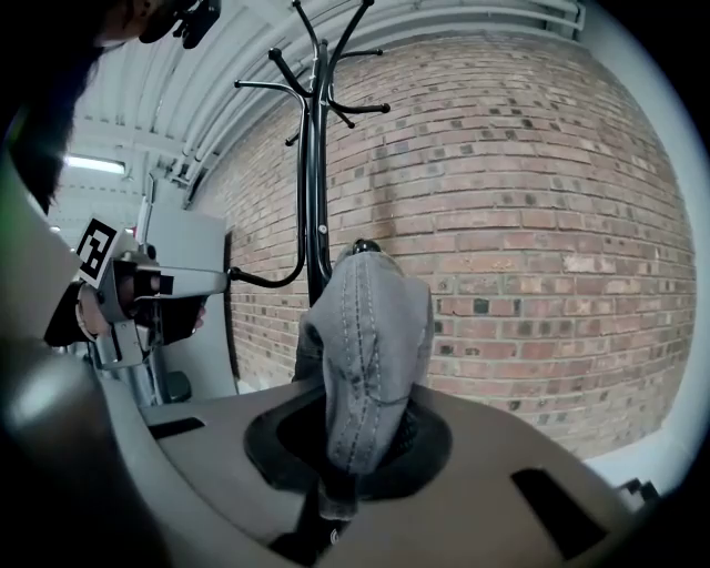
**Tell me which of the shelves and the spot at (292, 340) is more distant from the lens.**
No shelves visible

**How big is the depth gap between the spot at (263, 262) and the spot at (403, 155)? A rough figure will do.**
Approximately 33cm

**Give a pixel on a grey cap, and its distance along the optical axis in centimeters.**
(372, 334), 7cm

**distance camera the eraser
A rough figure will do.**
No eraser in this image

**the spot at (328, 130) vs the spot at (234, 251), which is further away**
The spot at (234, 251)

